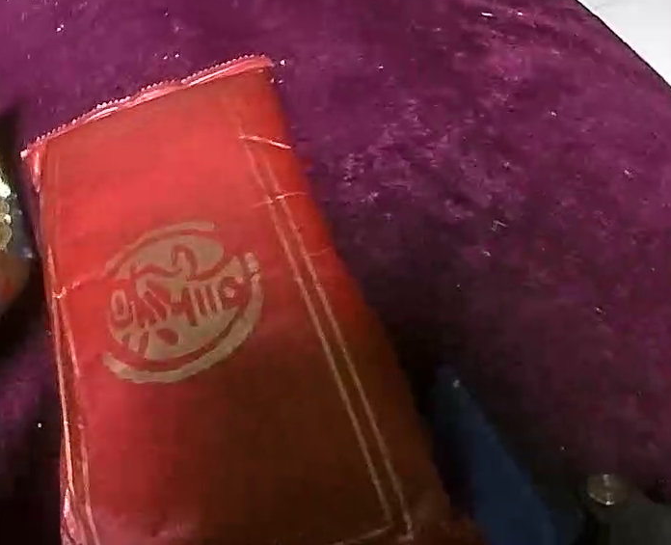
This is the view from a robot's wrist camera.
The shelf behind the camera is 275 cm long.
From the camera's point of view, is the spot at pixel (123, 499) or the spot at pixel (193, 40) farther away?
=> spot at pixel (193, 40)
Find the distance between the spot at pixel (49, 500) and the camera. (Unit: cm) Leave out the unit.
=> 12.2
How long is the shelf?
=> 275 cm
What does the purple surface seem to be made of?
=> It seems to be made of a velvety fabric.
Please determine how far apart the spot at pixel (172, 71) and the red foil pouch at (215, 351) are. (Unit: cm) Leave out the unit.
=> 12.5
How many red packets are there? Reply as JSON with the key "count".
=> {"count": 1}
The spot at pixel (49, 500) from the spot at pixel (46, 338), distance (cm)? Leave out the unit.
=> 4.5
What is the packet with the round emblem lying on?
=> A purple cloth
